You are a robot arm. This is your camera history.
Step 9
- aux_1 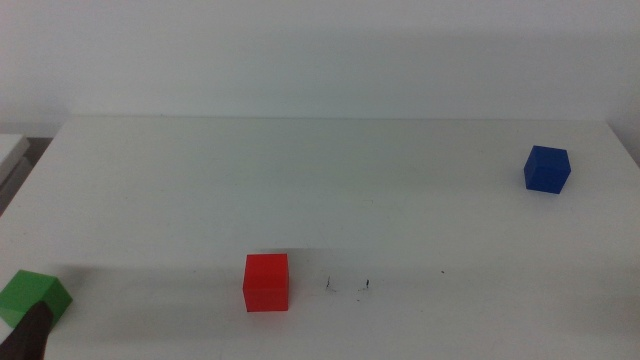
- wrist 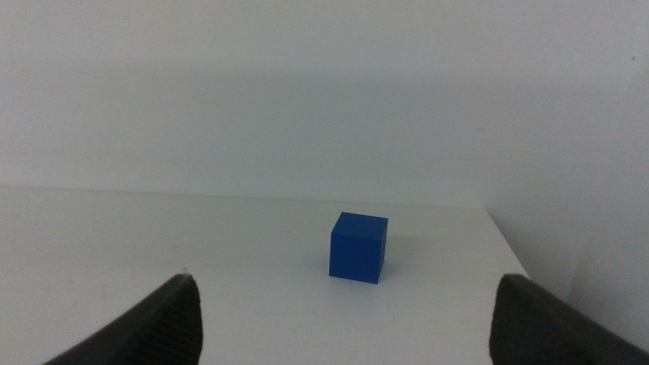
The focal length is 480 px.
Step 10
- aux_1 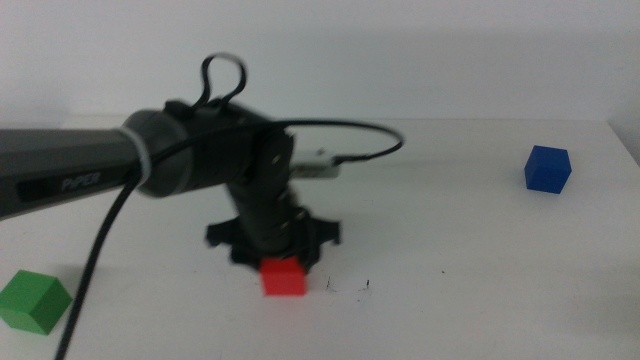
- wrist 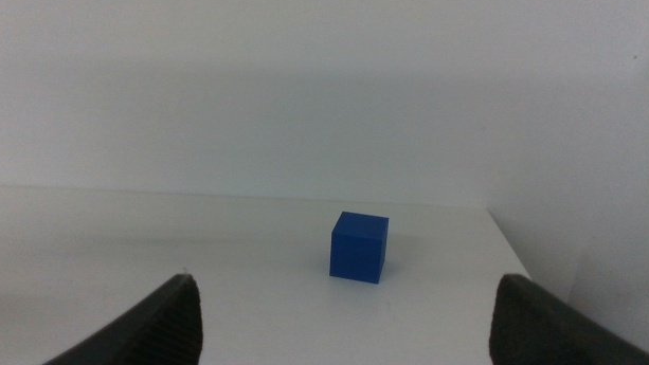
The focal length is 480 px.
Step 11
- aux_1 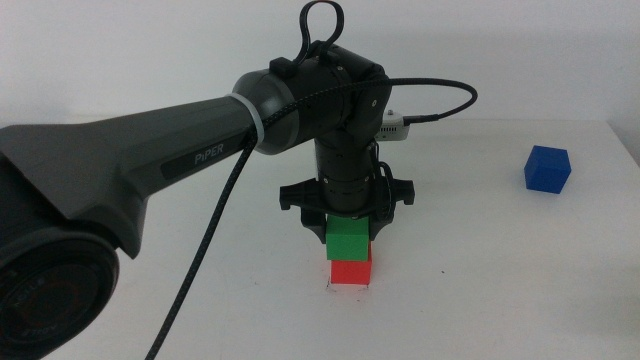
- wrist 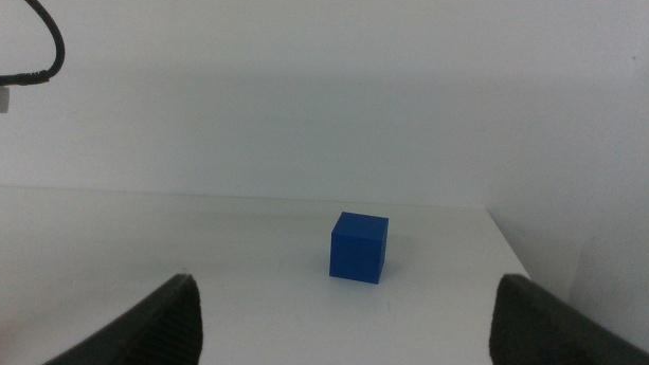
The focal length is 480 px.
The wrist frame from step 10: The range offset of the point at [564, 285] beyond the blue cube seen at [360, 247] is 24.0 cm.
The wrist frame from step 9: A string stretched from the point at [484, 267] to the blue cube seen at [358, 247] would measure 15.1 cm.
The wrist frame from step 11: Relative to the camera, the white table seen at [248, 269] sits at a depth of 49.2 cm.
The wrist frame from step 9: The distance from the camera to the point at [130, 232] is 56.0 cm.
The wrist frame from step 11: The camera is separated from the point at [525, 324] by 10.2 cm.
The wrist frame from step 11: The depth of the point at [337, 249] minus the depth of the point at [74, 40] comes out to -12.3 cm.
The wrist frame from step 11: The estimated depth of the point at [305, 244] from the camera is 54.5 cm.
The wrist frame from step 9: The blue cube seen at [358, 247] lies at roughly 46.1 cm from the camera.
